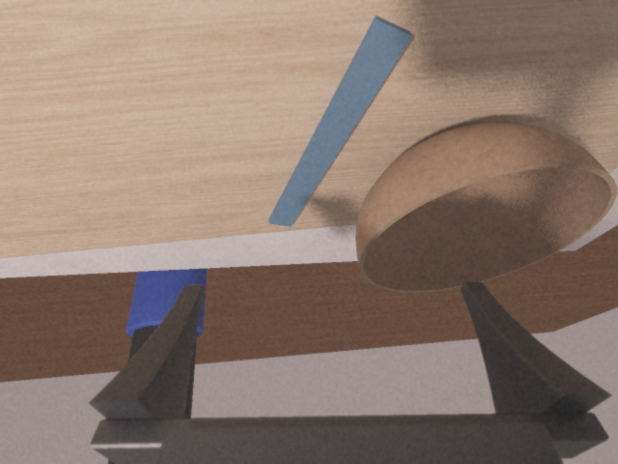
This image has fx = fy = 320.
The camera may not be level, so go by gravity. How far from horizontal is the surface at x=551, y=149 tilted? ~87 deg.
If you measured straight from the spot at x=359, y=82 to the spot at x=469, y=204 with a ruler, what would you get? ~0.141 meters.
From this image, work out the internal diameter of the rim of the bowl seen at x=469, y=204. ~0.132 meters.
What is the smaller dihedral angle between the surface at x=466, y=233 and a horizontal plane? ~55 deg.
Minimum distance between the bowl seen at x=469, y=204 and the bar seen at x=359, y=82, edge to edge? ~0.028 meters.
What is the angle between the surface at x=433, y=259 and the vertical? ~17 deg.
